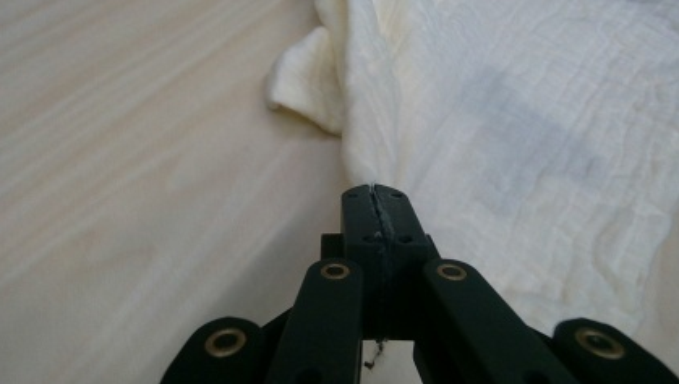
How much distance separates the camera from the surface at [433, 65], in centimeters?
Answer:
Around 17.3 cm.
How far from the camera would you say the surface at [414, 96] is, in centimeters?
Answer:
Approximately 16.5 cm.
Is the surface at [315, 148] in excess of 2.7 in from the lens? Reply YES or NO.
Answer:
YES
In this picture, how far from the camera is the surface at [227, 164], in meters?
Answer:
Roughly 0.144 m.
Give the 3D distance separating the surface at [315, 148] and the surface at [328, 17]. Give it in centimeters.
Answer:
My estimate is 6.8 cm.
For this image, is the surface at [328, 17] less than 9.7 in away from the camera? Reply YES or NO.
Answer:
YES
